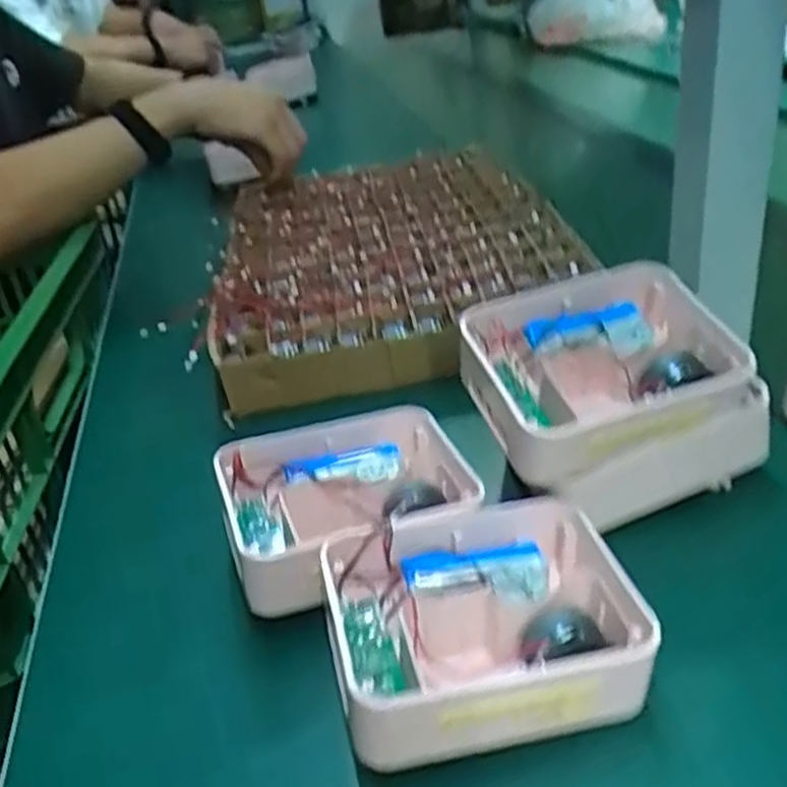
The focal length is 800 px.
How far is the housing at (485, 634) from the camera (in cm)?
35.2
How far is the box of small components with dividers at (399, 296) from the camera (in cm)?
71.0
